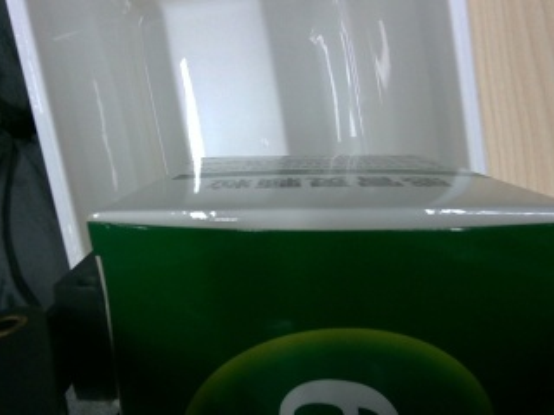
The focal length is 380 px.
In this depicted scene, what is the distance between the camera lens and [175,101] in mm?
277

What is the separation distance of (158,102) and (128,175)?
0.058 m

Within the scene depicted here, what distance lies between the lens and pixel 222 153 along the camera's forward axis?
0.926 feet

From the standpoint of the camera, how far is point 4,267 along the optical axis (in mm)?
311

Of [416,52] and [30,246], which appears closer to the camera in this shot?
[416,52]

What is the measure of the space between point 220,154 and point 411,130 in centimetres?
14.6

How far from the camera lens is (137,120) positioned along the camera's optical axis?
27.7cm

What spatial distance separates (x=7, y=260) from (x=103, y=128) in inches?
5.61

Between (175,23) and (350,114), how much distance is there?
0.143 metres

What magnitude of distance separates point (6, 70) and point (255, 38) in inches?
8.58

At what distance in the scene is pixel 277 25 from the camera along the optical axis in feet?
0.898

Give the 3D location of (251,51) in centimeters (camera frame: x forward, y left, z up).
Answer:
(27.5, 1.8, 11.5)

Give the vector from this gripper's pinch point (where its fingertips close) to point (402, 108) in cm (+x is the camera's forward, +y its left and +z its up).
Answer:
(17.1, -8.5, 8.2)

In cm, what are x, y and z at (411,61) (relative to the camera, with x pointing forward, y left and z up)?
(27.9, -10.0, 11.0)

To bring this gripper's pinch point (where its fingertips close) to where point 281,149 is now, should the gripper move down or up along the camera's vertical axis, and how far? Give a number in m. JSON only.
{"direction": "up", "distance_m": 0.050}

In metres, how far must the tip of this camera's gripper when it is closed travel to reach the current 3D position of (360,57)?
0.210

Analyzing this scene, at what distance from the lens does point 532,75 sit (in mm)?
285

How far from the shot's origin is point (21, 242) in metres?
0.315

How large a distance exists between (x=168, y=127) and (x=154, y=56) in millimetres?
51

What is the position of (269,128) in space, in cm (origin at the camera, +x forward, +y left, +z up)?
(28.2, 0.6, 5.9)

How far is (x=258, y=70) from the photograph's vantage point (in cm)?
27.7

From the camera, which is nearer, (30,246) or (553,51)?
(553,51)

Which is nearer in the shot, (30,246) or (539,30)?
(539,30)

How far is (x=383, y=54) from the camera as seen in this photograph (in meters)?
0.278

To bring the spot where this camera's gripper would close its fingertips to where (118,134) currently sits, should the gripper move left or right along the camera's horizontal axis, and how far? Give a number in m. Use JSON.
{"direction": "left", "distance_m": 0.127}
